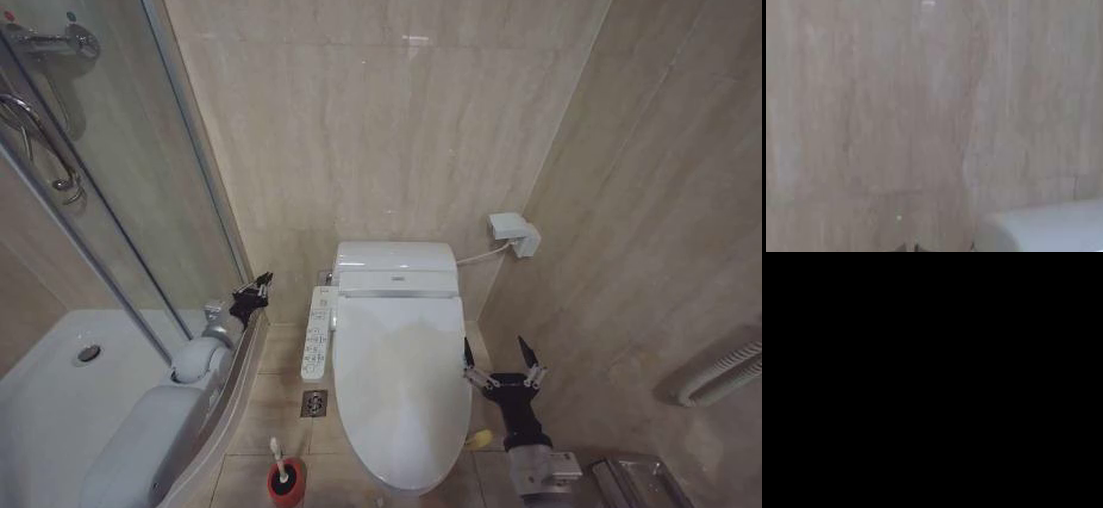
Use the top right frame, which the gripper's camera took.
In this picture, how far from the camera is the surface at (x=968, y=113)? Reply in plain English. Maybe 21.2 inches.
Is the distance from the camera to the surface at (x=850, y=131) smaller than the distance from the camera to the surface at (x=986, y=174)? yes
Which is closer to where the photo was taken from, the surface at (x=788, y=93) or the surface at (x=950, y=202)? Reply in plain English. Pretty sure it's the surface at (x=788, y=93).
